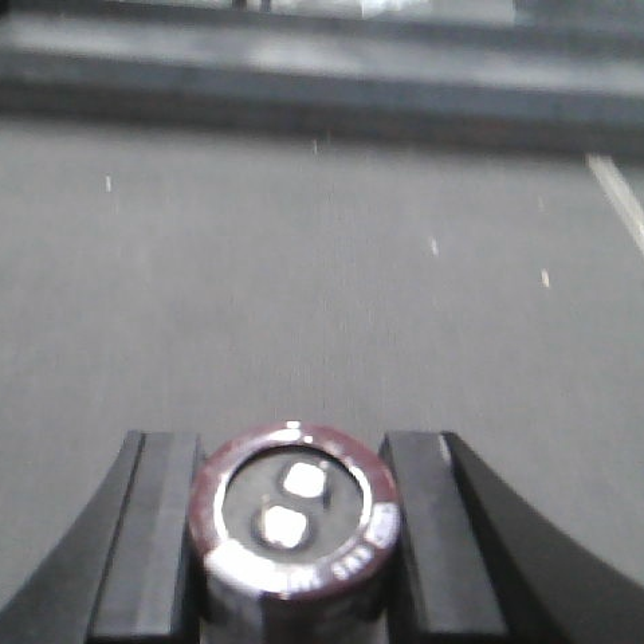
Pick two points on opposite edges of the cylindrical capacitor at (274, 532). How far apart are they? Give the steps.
True span ≈ 2.7 cm
Edge pixels: (191, 532), (397, 532)
Apparent span = 397 − 191 = 206 px
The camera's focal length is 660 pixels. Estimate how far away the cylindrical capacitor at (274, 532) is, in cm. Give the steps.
Depth = focal length × true span ÷ apparent span = 660 × 2.7 ÷ 206 = 8.7 cm
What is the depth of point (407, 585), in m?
0.080
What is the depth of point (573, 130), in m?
0.709
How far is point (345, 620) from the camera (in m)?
0.084
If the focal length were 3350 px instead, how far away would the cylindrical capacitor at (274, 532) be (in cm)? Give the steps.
Depth = focal length × true span ÷ apparent span = 3350 × 2.7 ÷ 206 = 43.9 cm
